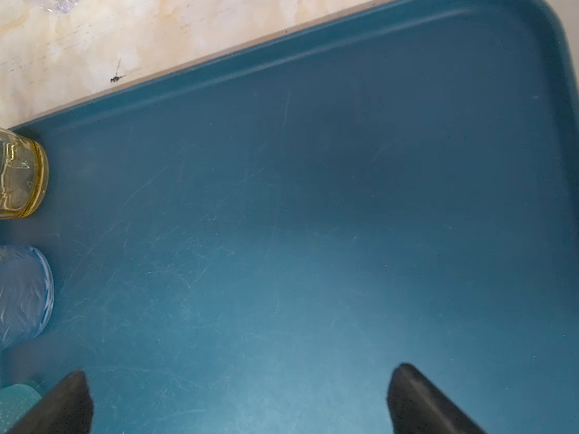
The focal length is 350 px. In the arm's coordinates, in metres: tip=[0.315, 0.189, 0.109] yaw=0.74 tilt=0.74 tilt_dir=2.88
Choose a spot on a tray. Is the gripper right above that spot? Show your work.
Tray: pixel (349, 213)
Going straight down, the gripper lands at: (325, 324)
Offset right in the image ≈ 0.014 m
Offset up in the image ≈ 0.052 m
Image right, in the arm's axes = (cos(yaw), sin(yaw)) = (cos(0.74), sin(0.74)) = (0.738, 0.674)
Image up, in the arm's axes = (-sin(yaw), cos(yaw)) = (-0.674, 0.738)
Move = offset right × image right + offset up × image up = 0.014 × (0.738, 0.674) + 0.052 × (-0.674, 0.738) = (-0.025, 0.048) m
Target = tip + move = (0.315, 0.189) + (-0.025, 0.048) = (0.290, 0.237) m
Distance to move = √((-0.025)² + 0.048²) = 0.054 m
Lined up (within 0.02 m)? 0.054 ≥ 0.02, so no
